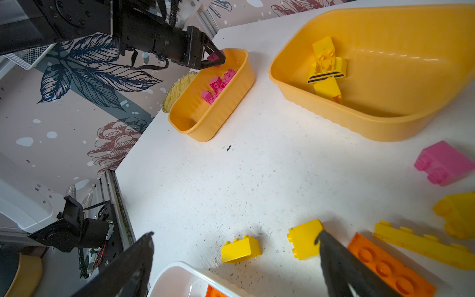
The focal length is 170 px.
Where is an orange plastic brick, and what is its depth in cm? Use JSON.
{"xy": [403, 280], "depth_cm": 15.6}
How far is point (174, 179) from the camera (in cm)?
42.4
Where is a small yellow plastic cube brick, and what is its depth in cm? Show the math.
Pixel: (240, 251)
Edges: (221, 255), (258, 243)
Apparent size = sqrt((258 - 221)^2 + (255 - 243)^2) = 39 px
Physical size ≈ 5.5 cm
Distance = focal length * physical size / apparent size = 170 * 5.5 / 39 = 24.0 cm
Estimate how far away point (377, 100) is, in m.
0.25
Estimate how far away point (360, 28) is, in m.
0.28
